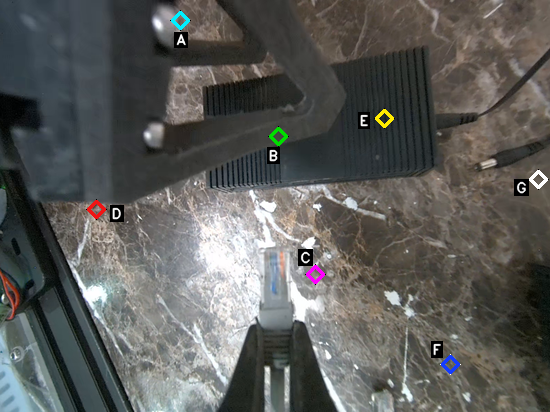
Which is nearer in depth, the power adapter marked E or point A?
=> power adapter marked E
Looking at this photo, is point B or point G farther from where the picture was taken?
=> point G
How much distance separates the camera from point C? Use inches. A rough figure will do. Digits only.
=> 6
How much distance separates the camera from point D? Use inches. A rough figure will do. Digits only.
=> 8
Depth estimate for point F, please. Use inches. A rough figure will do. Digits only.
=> 6
